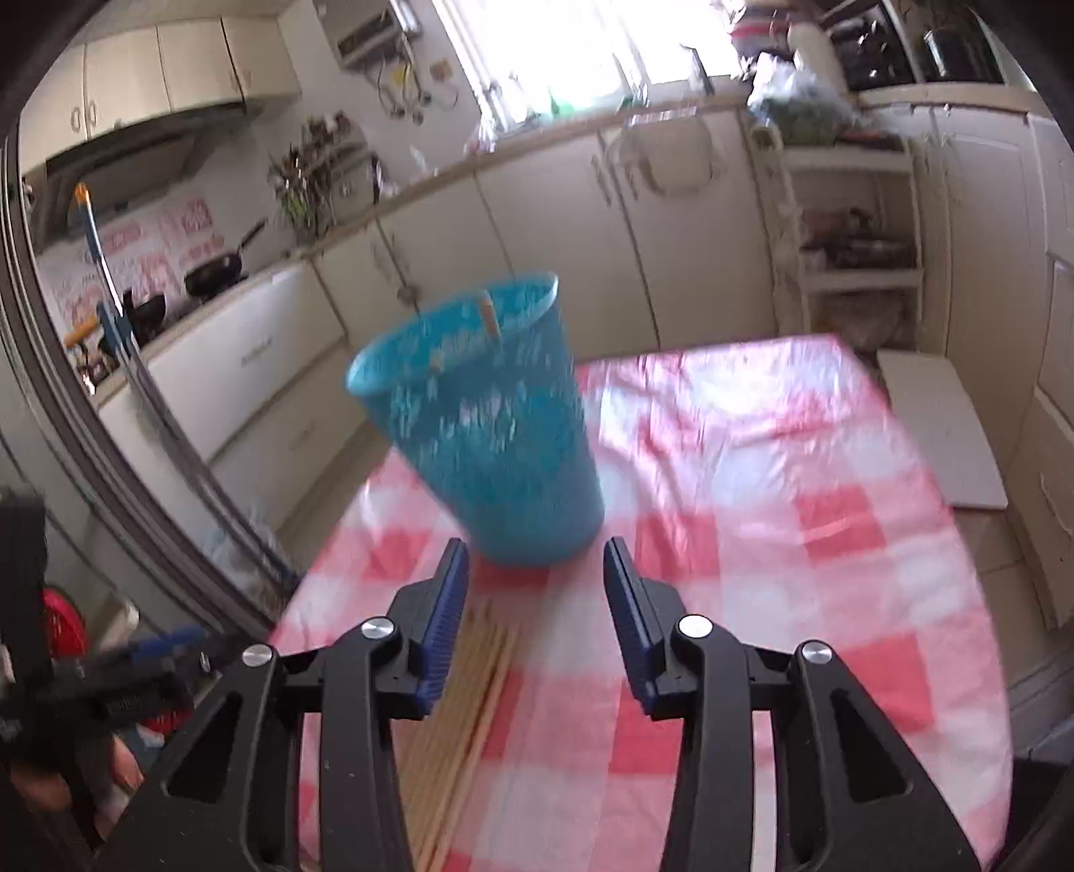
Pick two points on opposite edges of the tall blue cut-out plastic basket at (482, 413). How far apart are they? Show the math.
True size ≈ 10.3 cm
Edge pixels: (398, 448), (582, 411)
Size in pixels = sqrt((582 - 398)^2 + (448 - 411)^2) = 188 px
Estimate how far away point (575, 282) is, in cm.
110.8
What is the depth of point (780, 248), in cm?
73.9
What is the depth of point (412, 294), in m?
1.25
